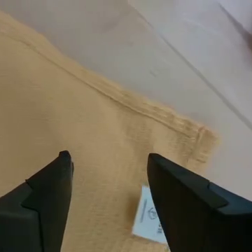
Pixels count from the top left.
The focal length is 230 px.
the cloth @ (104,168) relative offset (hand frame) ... left by 0.2 inches, then down by 0.9 inches, then forward by 1.4 inches
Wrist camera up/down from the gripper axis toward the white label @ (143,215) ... down
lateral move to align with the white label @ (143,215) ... right by 0.8 inches
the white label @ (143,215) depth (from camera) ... 5.9 inches
